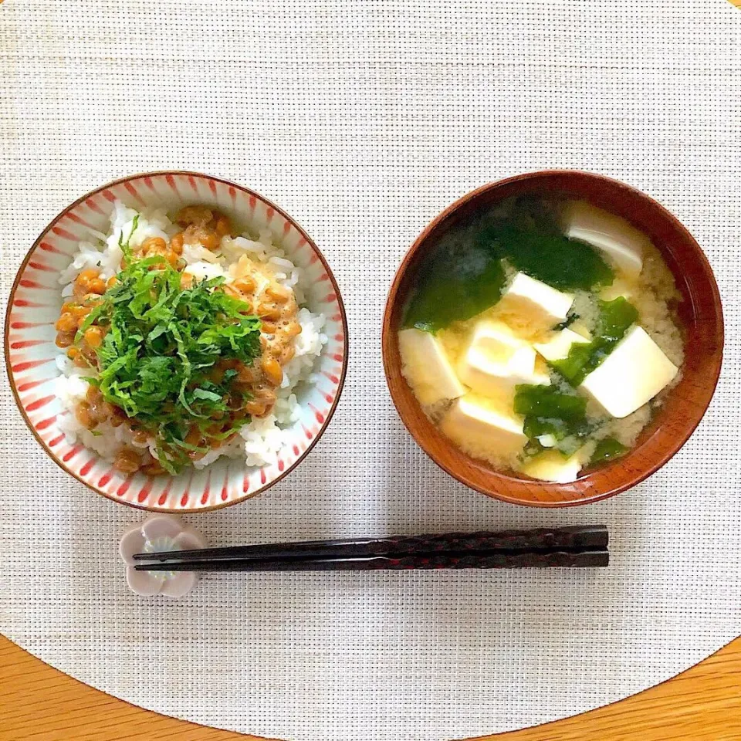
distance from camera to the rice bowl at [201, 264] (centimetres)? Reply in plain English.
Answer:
The camera's distance to the rice bowl at [201, 264] comes out to 46.8 cm.
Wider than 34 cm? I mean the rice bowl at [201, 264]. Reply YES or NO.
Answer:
NO
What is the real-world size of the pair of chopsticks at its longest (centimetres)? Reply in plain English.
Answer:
In real life, the pair of chopsticks is about 20.6 cm long.
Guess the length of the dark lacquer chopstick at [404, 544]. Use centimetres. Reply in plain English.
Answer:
A ruler laid along the dark lacquer chopstick at [404, 544] would read about 20.6 cm.
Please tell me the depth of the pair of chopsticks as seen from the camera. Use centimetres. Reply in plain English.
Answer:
The distance from the camera to the pair of chopsticks is 50.4 cm.
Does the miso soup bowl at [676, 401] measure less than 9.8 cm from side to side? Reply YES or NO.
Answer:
NO
